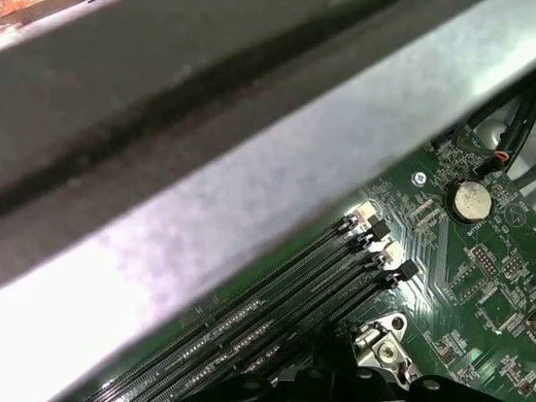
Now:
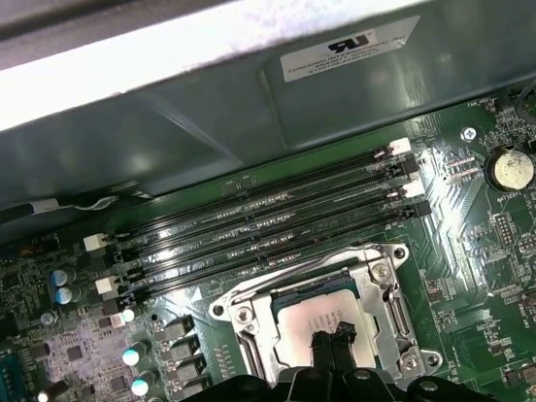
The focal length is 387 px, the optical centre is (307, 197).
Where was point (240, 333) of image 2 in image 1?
out of view
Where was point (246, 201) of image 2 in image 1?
[213, 326]
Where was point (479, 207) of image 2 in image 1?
[454, 247]
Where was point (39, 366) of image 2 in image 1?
out of view
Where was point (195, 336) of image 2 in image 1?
out of view
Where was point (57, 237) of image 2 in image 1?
out of view
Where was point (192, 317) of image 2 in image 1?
out of view
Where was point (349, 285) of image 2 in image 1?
hidden
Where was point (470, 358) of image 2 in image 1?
out of view
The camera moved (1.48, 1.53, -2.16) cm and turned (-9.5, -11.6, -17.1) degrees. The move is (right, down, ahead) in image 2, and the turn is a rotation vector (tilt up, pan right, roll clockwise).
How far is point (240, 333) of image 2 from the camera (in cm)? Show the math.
Same point in image 1: out of view, so can't triangulate
Depth ≈ 18.8 cm
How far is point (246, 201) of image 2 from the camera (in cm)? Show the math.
Same point in image 1: (213, 326)
Lens distortion: small
With the camera's turn undone = (213, 326) rotated by (9.5, 11.6, 17.1) degrees = (272, 236)
Disparity in y = 236 - 201 = 35 px
Pixels from centre = 236 - 197 = 39 px
Depth = (focal length · move down - pixels from centre · move ahead) / disparity = (387 · 1.53 - 39 · (-2.16)) / 35 = (592.11 - (-84.24)) / 35 = 676.35 / 35 = 19.3 cm
